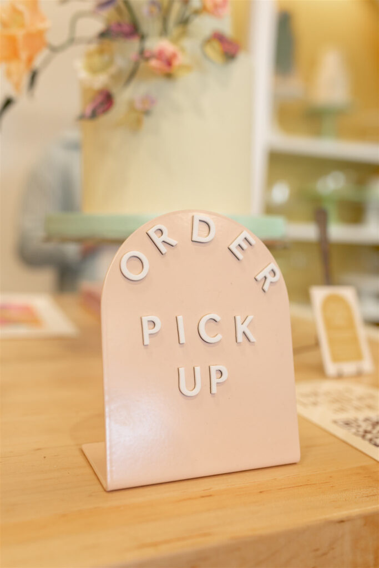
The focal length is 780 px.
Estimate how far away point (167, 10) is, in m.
0.862
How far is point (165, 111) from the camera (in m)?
0.859
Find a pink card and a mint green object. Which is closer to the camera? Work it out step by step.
Pink card: pixel (194, 356), depth ≈ 60.0 cm
Mint green object: pixel (132, 223), depth ≈ 81.0 cm
Compare the depths: 60.0 < 81.0
Closer: pink card
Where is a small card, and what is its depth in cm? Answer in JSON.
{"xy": [340, 331], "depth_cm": 87.3}
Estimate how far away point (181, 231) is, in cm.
60.5
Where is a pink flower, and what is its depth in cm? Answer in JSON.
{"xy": [165, 57], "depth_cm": 82.7}
